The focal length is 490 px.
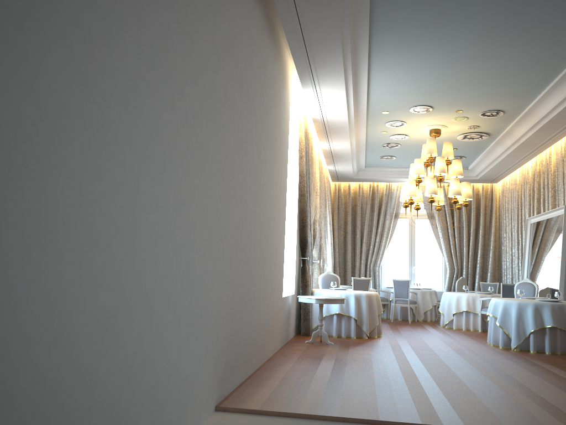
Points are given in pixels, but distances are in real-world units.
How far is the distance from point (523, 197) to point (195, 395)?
11.4 meters

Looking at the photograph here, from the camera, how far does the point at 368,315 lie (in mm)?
9257

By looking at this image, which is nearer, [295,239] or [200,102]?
[200,102]

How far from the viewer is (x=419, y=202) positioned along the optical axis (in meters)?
10.7

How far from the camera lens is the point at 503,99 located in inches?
340

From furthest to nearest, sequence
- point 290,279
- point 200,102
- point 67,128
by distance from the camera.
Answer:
point 290,279
point 200,102
point 67,128

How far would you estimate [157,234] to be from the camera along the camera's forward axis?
292cm

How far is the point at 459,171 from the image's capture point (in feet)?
32.6

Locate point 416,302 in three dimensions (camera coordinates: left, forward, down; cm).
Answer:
(-350, 1284, 237)

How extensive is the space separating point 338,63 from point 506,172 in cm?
831

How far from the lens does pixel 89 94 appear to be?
2.17 m

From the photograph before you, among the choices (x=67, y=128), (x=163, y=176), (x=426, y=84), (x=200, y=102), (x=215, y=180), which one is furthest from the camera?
(x=426, y=84)

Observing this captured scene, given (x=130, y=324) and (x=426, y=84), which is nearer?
(x=130, y=324)

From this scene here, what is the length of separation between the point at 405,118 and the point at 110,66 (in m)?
8.27

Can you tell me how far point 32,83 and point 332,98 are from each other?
6774 mm

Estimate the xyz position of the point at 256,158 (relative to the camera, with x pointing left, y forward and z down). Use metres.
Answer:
(0.30, 5.55, -0.61)

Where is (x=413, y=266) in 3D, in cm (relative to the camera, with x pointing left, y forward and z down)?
(-405, 1526, 168)

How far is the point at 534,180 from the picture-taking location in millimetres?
11897

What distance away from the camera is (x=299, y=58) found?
22.0ft

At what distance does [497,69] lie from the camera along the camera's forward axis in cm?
741

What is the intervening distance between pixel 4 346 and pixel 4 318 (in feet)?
0.32

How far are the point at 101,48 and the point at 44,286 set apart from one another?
1108 millimetres
